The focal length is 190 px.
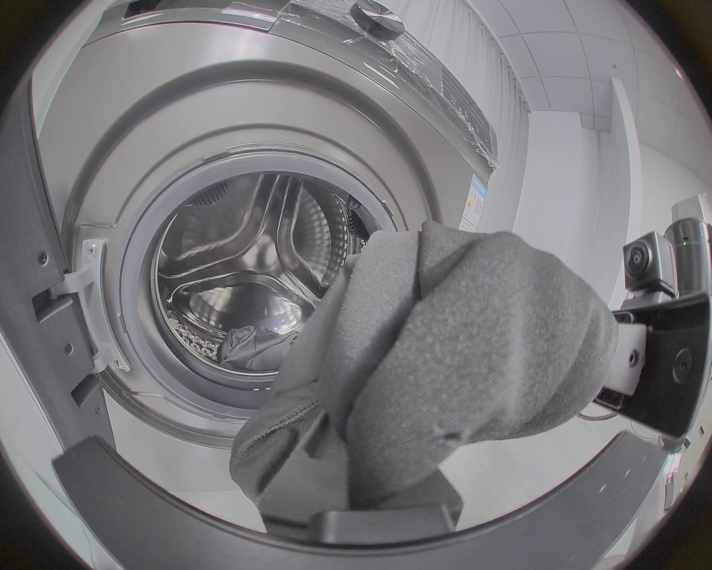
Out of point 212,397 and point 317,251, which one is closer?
point 212,397

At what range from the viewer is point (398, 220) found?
0.712ft

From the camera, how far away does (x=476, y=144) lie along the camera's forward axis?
213 mm

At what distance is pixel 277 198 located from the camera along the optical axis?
384 mm

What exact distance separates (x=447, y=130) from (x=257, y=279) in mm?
460

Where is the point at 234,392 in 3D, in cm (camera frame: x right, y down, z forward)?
(-17.3, 15.2, 22.6)

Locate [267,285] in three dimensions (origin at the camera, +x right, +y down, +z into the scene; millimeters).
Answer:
(-217, 0, 451)

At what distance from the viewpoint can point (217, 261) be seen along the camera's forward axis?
363 mm

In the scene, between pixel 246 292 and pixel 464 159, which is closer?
pixel 464 159

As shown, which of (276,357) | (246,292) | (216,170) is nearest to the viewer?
(216,170)

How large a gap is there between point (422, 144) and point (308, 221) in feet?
1.14

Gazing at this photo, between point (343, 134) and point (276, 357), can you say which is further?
point (276, 357)

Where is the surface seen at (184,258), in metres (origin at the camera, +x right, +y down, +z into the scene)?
(-0.366, -0.057, 0.327)

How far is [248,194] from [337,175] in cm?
30.4

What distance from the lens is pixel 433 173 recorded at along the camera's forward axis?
204 mm

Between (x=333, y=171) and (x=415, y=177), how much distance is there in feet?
0.34

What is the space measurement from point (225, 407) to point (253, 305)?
0.31 m

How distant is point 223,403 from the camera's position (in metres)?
0.19

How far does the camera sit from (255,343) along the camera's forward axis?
0.33 m

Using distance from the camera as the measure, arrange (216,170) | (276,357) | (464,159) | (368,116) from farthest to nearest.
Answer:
(276,357), (464,159), (368,116), (216,170)

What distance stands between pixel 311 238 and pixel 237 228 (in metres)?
0.18

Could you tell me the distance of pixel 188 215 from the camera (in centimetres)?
30.4

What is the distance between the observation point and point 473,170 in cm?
24.1
